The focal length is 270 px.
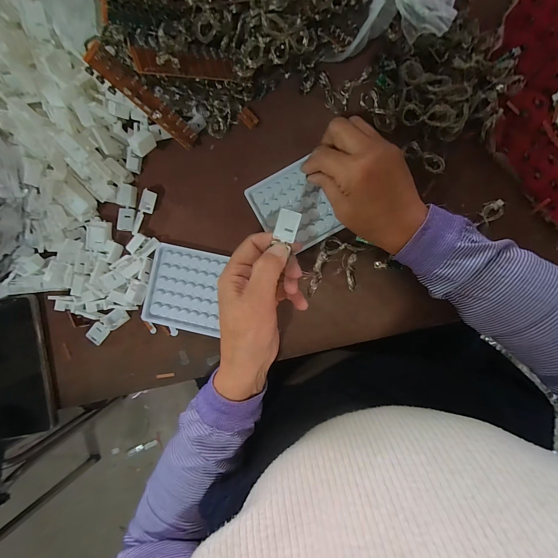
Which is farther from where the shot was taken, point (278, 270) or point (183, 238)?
point (183, 238)

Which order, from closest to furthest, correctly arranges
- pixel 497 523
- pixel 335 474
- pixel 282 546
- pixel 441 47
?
pixel 497 523, pixel 282 546, pixel 335 474, pixel 441 47

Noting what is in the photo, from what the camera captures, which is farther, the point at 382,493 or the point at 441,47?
the point at 441,47

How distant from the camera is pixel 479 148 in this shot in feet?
1.004

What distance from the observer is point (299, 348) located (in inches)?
12.62

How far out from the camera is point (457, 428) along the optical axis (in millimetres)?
223

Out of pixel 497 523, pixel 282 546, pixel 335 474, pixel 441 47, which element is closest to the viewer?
pixel 497 523

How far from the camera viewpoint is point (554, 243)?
30.8 cm

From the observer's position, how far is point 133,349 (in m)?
0.331

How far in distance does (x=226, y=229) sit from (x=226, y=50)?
0.601 feet

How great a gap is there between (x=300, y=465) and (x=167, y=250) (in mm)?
264

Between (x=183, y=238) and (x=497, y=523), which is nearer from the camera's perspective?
(x=497, y=523)

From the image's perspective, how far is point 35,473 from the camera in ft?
2.926

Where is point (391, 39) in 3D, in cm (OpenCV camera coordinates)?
(12.6, -26.9, 30.5)

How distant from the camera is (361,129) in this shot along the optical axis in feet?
0.841

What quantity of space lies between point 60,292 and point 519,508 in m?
0.455

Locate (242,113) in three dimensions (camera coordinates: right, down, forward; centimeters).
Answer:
(-4.2, -19.4, 31.7)

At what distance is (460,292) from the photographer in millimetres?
257

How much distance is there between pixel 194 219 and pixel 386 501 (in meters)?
0.320

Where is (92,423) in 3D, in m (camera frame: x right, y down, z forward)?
(-0.731, 0.567, 1.064)

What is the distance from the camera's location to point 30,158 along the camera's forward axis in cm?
29.7

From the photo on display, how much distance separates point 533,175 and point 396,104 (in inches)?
6.78

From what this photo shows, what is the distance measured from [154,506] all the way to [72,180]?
1.199 feet
